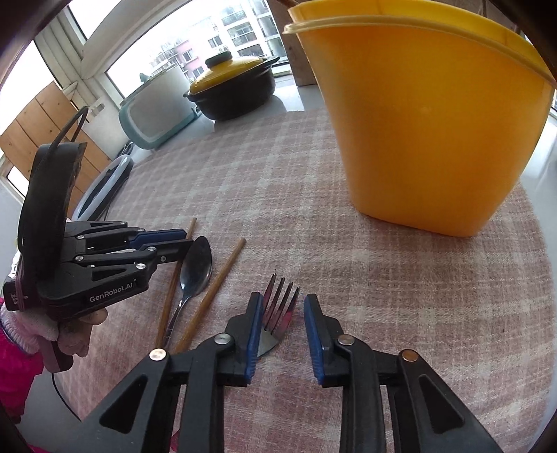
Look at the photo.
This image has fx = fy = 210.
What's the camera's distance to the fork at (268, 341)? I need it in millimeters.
130 mm
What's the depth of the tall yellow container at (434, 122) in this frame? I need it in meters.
0.059 m
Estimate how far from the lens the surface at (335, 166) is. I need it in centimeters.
19.1 cm
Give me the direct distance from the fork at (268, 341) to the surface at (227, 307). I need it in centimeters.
4.3 cm
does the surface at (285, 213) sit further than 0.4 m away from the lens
no
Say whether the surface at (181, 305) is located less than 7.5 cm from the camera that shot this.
no
